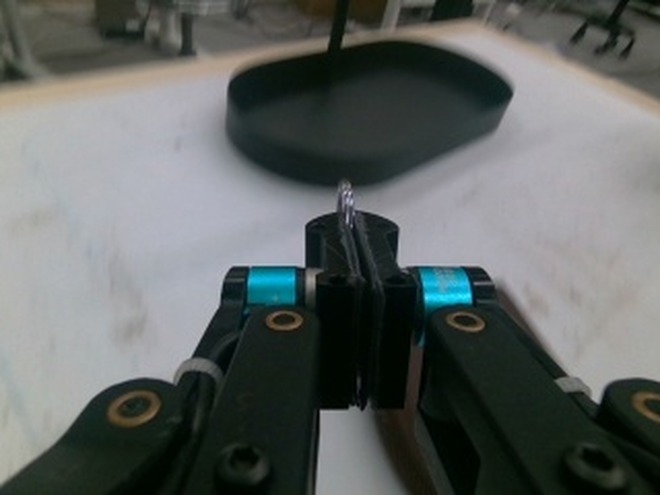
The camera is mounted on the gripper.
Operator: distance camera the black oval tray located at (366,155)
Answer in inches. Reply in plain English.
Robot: About 11.8 in.
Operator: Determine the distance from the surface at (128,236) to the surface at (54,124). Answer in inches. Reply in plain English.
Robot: Around 5.2 in, point to point.
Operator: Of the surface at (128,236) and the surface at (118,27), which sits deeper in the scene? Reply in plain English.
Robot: The surface at (118,27) is further.
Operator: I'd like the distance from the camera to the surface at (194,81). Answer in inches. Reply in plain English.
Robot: About 15.5 in.
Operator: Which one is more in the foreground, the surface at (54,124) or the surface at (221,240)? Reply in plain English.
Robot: The surface at (221,240) is in front.
